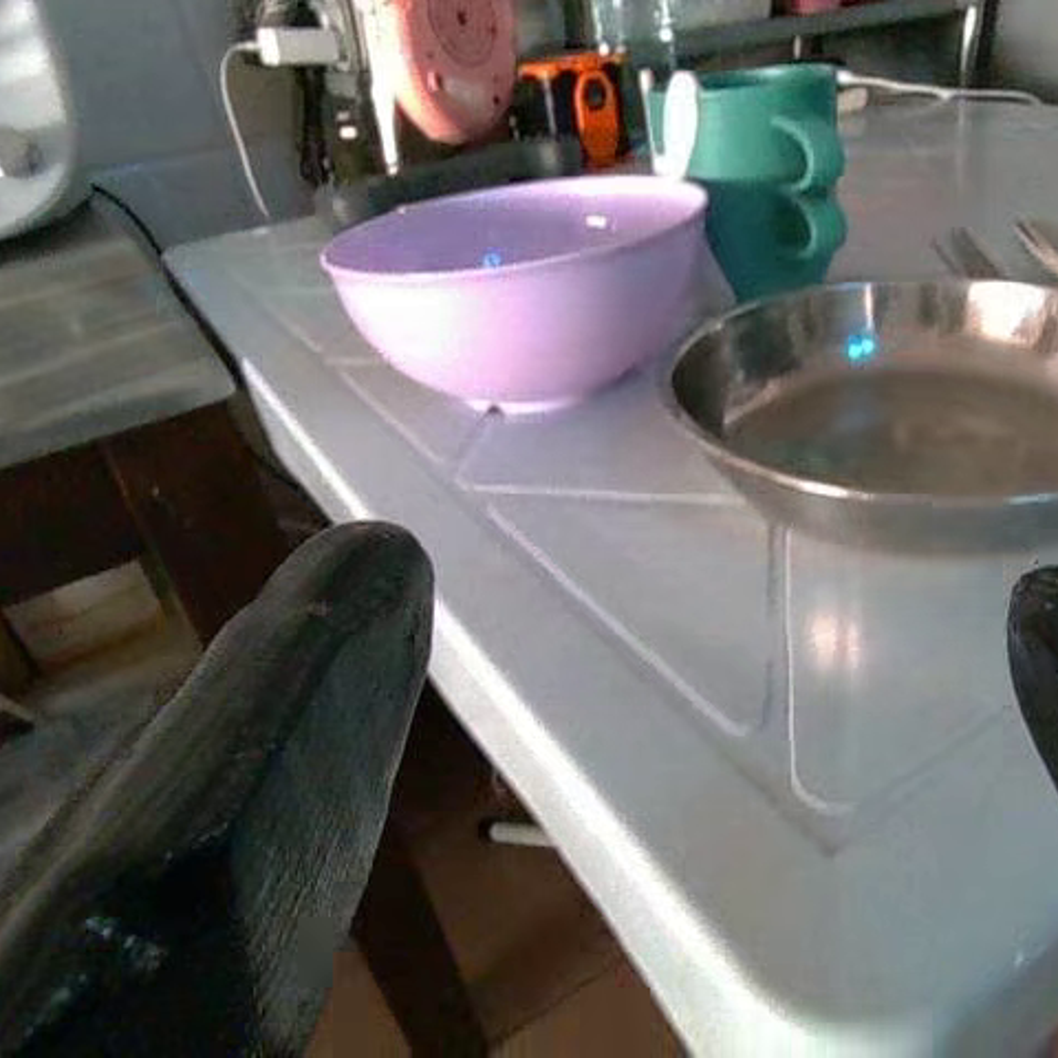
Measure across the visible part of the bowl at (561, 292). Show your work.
Physical size ~ 12.1 cm
Edges: (354, 325), (696, 271)
Size in the image = sqrt((696 - 354)**2 + (325 - 271)**2) = 346 px
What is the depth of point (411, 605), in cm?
9.2
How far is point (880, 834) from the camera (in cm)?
16.1
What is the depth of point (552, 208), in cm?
39.2
